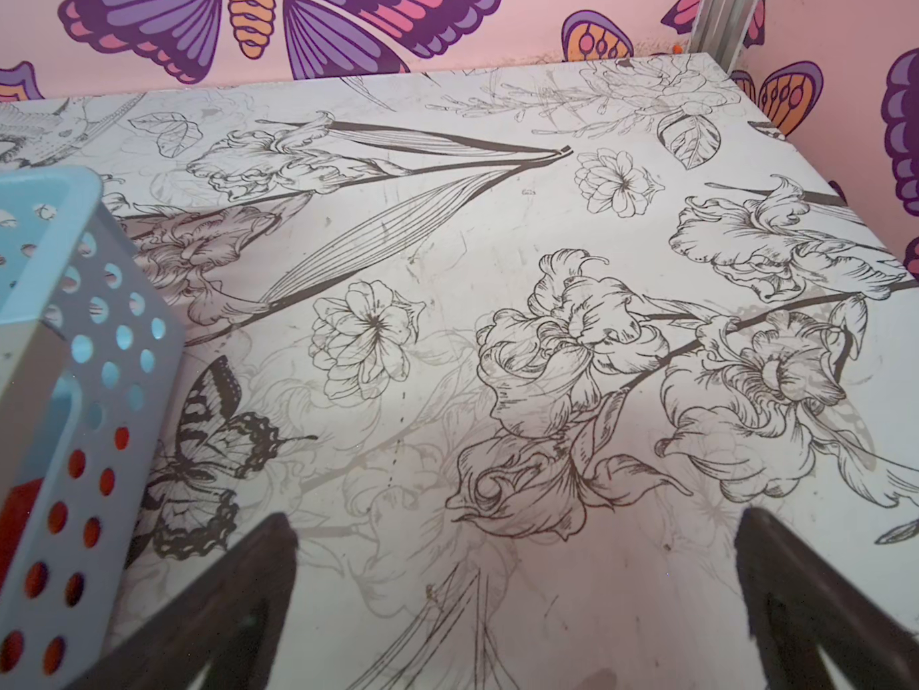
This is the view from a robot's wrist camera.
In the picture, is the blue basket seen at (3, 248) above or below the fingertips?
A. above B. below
A.
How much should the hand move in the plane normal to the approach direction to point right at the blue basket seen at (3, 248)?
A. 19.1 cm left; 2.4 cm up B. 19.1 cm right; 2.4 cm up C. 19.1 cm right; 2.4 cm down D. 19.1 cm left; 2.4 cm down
A.
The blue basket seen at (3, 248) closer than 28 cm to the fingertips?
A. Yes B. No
A.
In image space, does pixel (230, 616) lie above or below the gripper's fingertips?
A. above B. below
B.
